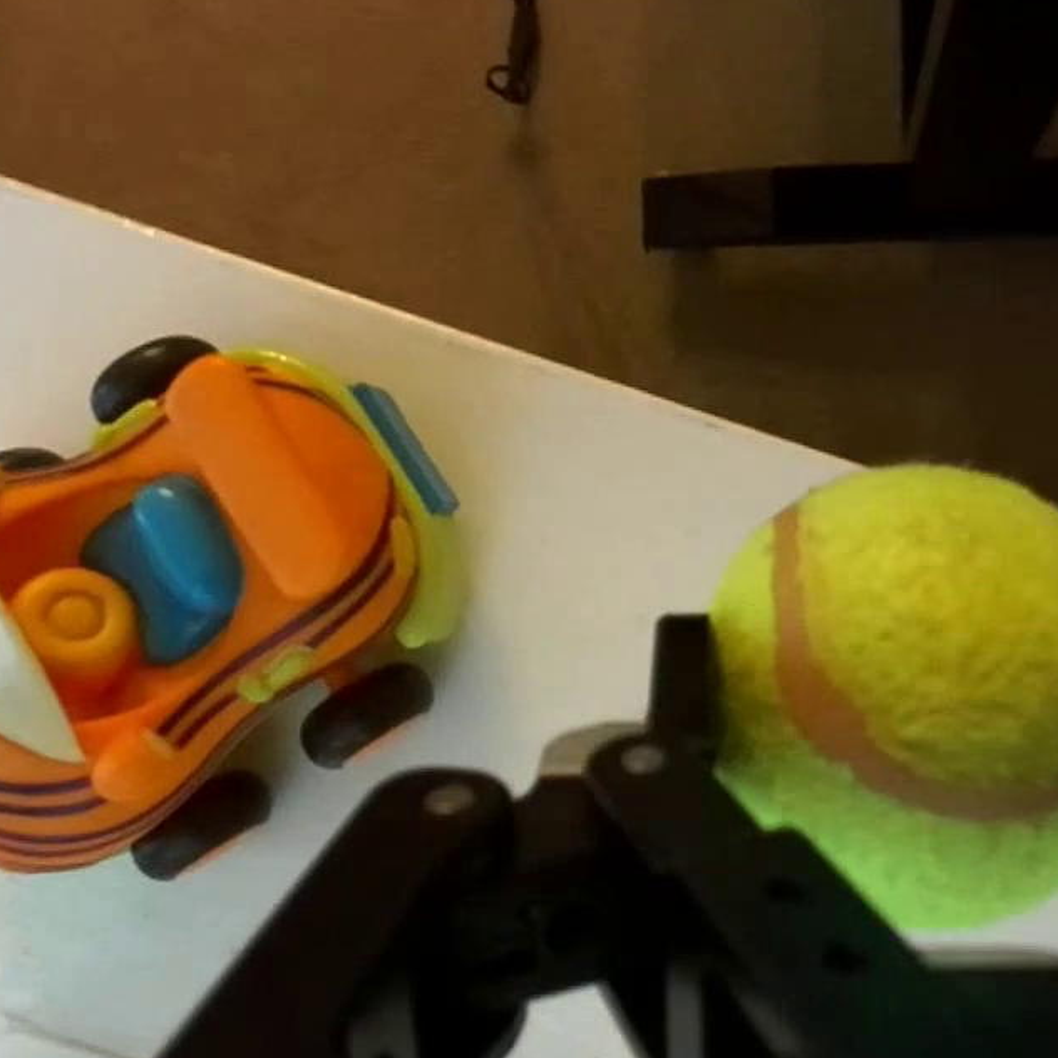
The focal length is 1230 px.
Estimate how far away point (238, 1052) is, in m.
0.085
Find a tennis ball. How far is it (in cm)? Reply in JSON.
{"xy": [936, 663], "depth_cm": 14.5}
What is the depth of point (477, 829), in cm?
11.1
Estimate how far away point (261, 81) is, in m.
1.433
